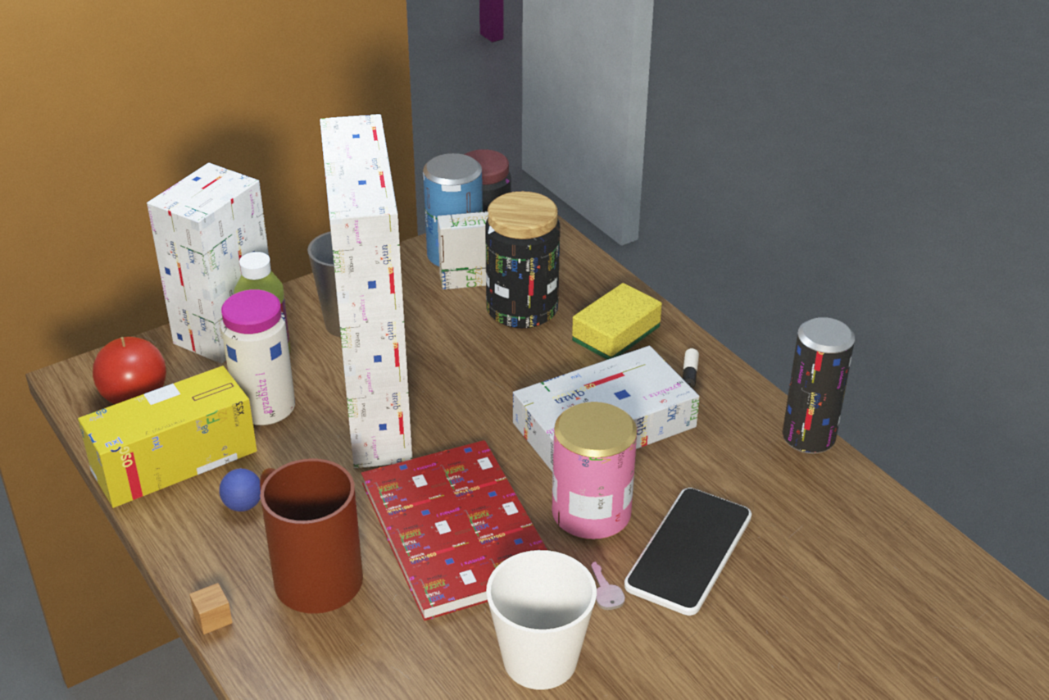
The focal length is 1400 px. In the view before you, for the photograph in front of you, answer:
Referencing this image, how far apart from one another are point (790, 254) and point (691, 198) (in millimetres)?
311

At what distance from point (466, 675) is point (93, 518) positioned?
1067 millimetres

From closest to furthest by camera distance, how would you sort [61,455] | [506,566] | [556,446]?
[506,566] → [556,446] → [61,455]

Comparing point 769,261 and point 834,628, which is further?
point 769,261

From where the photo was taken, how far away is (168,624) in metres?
2.26

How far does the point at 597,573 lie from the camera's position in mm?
1253

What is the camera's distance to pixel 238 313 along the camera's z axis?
1342 mm

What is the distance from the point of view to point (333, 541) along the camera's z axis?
1.17 meters

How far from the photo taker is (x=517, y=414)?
1400mm

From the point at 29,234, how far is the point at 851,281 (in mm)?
1894

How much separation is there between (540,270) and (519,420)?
182 mm

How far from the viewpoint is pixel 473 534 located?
1274 mm

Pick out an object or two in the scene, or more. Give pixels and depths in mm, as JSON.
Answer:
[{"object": "box", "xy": [205, 250], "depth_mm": 1405}, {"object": "cup", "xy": [541, 605], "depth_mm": 1186}]

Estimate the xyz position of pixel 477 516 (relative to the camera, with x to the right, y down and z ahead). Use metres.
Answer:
(-0.043, 0.154, 1.293)

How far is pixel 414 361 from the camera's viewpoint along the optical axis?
1496mm

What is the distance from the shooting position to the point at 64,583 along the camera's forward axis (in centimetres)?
209.2

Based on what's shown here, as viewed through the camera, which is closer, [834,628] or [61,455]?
[834,628]

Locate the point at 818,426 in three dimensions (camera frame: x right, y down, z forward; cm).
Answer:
(28.4, 7.4, 135.8)
